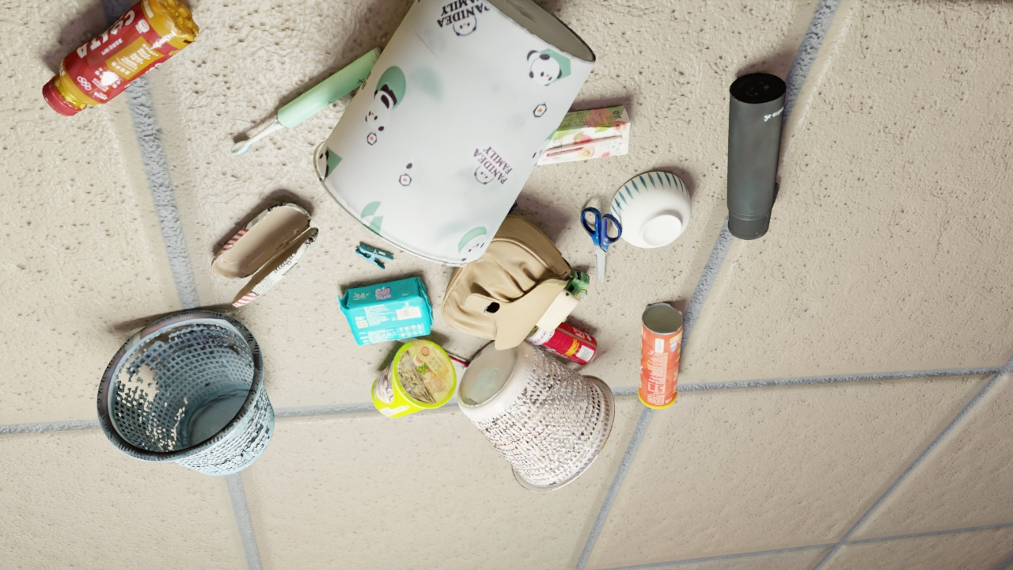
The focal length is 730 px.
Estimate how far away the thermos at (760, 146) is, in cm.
100.0
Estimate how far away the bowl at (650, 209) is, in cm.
103.6
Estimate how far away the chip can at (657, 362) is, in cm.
127.2
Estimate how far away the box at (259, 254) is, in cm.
96.1
